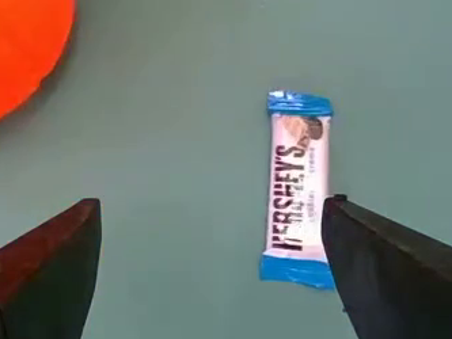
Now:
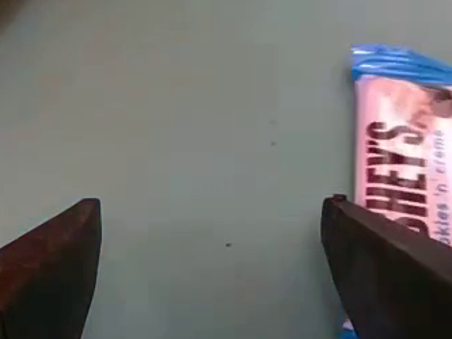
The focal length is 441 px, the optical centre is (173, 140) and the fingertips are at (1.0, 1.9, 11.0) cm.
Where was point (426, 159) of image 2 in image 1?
[305, 165]
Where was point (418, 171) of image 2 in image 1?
[300, 173]
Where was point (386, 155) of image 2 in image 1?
[284, 165]
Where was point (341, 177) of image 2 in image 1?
[263, 178]
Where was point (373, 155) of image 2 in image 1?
[278, 165]
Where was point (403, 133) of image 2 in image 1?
[294, 151]
